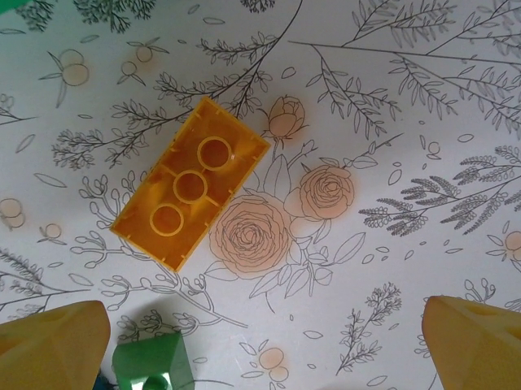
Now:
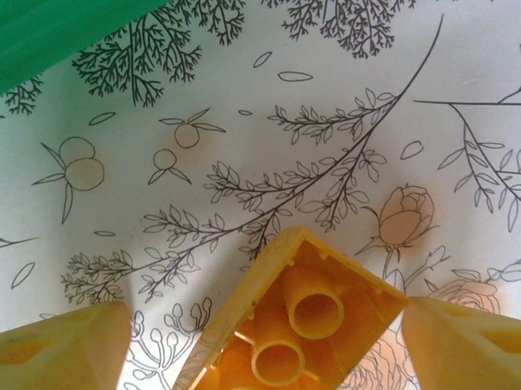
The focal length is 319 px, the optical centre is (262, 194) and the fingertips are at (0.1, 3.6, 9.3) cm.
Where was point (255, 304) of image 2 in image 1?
[175, 140]
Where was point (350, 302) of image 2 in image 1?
[238, 151]
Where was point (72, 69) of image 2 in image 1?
[73, 6]
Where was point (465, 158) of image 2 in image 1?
[323, 80]
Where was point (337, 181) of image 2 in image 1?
[240, 90]
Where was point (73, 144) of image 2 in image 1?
[69, 54]
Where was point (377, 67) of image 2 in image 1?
[265, 19]
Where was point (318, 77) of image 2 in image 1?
[228, 22]
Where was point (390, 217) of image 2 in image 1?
[276, 117]
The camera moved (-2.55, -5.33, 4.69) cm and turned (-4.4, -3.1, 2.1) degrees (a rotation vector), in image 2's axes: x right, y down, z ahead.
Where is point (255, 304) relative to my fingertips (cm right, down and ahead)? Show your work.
In image 1: (175, 140)
Lens distortion: small
Without the rotation = (175, 140) rotated by (4.4, 3.1, -2.1) degrees = (190, 118)
Disparity in y = 118 − 304 = -186 px
Pixels from centre = 118 − 194 = -76 px
Depth = (focal length × move down − pixels from centre × move ahead) ÷ disparity = (319 × (-5.33) − (-76) × 4.69) ÷ (-186) = (-1700.27 − (-356.44)) ÷ (-186) = -1343.83 ÷ (-186) = 7.2 cm
Right of the camera = (x − centre x) × depth ÷ focal length = (255 − 262) × 7.2 ÷ 319 = -0.2 cm
Down from the camera = (y − centre y) × depth ÷ focal length = (304 − 194) × 7.2 ÷ 319 = 2.5 cm
From the fingertips = (right, down, depth) − fingertips = (-0.2, 2.5, 7.2) − (0.1, 3.6, 9.3) = (-0.3, -1.1, -2.1) cm
Between the fingers? no
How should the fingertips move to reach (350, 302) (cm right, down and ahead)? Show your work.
In image 1: (238, 151)
Lens distortion: small
Without the rotation = (238, 151) rotated by (4.4, 3.1, -2.1) degrees = (253, 127)
Disparity in y = 127 − 302 = -175 px
Pixels from centre = 127 − 194 = -67 px
Depth = (focal length × move down − pixels from centre × move ahead) ÷ disparity = (319 × (-5.33) − (-67) × 4.69) ÷ (-175) = (-1700.27 − (-314.23)) ÷ (-175) = -1386.04 ÷ (-175) = 7.9 cm
Right of the camera = (x − centre x) × depth ÷ focal length = (350 − 262) × 7.9 ÷ 319 = 2.2 cm
Down from the camera = (y − centre y) × depth ÷ focal length = (302 − 194) × 7.9 ÷ 319 = 2.7 cm
From the fingertips = (right, down, depth) − fingertips = (2.2, 2.7, 7.9) − (0.1, 3.6, 9.3) = (2.1, -0.9, -1.4) cm
Between the fingers? maybe
